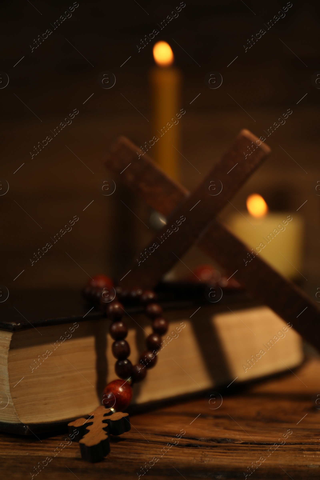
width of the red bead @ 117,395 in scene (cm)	1.2
